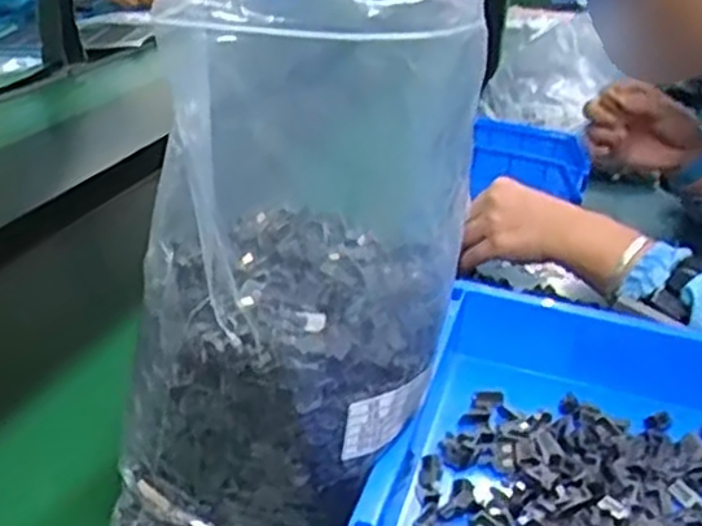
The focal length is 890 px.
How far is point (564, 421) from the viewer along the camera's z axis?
1.940ft

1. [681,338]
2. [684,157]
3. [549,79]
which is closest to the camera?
[681,338]

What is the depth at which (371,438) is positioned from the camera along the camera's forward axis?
1.445ft

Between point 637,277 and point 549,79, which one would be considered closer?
point 637,277

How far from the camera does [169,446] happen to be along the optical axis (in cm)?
44.4

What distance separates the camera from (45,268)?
0.901 m

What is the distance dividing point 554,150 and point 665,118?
172 millimetres

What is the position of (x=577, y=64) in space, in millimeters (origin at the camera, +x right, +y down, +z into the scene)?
(274, -241, 1093)

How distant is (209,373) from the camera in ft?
1.344

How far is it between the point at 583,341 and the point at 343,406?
285 mm

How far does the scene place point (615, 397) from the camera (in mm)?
665

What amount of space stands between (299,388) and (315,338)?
0.027m

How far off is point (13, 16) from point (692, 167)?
159.9 cm

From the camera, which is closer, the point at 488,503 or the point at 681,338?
the point at 488,503

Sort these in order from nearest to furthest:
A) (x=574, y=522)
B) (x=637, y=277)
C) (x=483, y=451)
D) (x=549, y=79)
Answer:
1. (x=574, y=522)
2. (x=483, y=451)
3. (x=637, y=277)
4. (x=549, y=79)

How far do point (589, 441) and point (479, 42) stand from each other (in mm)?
275

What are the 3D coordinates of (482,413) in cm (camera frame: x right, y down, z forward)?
(8.7, 10.0, 59.4)

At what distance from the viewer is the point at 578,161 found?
40.12 inches

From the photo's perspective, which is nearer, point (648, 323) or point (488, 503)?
point (488, 503)

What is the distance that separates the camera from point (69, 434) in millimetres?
551

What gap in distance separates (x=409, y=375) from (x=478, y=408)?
0.158 metres

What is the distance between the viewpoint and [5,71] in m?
1.419

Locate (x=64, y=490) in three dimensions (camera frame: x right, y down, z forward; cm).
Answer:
(-16.5, 13.1, 50.4)
